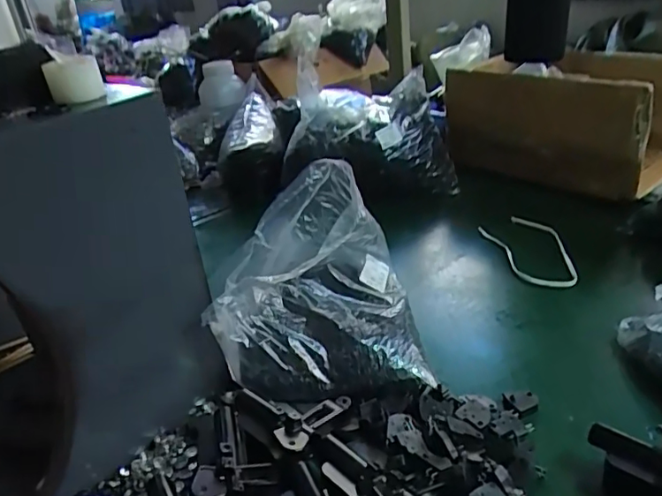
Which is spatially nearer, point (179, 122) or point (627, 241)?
point (627, 241)

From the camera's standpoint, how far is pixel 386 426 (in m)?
0.432

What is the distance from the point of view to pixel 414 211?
929mm

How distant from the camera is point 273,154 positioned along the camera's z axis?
3.241 ft

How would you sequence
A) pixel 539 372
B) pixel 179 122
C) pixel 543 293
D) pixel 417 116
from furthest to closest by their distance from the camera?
pixel 179 122, pixel 417 116, pixel 543 293, pixel 539 372

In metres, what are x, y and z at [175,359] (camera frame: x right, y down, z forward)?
(-0.147, 0.106, 0.514)

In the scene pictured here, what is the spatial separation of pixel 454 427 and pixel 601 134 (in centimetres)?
56.0

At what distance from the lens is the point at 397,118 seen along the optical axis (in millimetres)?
880

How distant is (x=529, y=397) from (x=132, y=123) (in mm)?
398

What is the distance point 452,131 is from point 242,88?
20.85 inches

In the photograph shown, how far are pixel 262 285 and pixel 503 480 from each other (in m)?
0.250

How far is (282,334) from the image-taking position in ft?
1.613

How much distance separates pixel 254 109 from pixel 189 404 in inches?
27.65

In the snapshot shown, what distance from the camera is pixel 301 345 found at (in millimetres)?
496

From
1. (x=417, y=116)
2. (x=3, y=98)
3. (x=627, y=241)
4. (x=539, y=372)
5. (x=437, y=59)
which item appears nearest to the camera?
(x=3, y=98)

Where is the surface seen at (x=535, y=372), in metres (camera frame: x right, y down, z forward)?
(0.196, 0.119, 0.523)

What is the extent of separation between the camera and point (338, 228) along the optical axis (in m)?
0.455

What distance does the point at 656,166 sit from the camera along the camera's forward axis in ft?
2.926

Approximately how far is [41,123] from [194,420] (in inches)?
11.23

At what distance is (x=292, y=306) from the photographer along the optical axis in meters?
0.505

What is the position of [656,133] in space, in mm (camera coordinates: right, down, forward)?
(564, -199, 943)

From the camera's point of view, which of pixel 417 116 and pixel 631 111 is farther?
pixel 417 116

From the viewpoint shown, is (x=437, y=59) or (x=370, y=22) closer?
(x=437, y=59)
